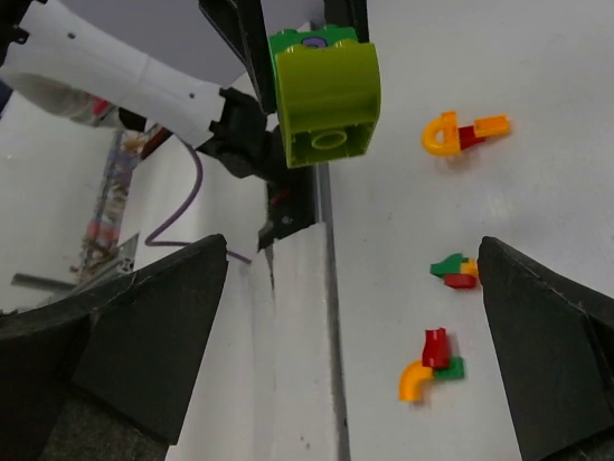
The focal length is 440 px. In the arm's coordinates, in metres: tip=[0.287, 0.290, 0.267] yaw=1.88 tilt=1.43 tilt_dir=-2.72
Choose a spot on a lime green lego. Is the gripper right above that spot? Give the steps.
Lime green lego: pixel (327, 72)
Spot straight below the gripper: (574, 350)
Offset right in the image ≈ 0.018 m (as if seen from straight overhead; perspective puts the point's pixel left of the landing spot)
Offset up in the image ≈ 0.043 m
Image right, in the arm's axes = (cos(yaw), sin(yaw)) = (cos(1.88), sin(1.88)) = (-0.304, 0.953)
Image up, in the arm's axes = (-sin(yaw), cos(yaw)) = (-0.953, -0.304)
Move = offset right × image right + offset up × image up = 0.018 × (-0.304, 0.953) + 0.043 × (-0.953, -0.304) = (-0.046, 0.004) m
Goal = tip + move = (0.287, 0.290) + (-0.046, 0.004) = (0.241, 0.294) m
Distance to move = √((-0.046)² + 0.004²) = 0.046 m
Lined up (within 0.02 m)? 0.046 ≥ 0.02, so no
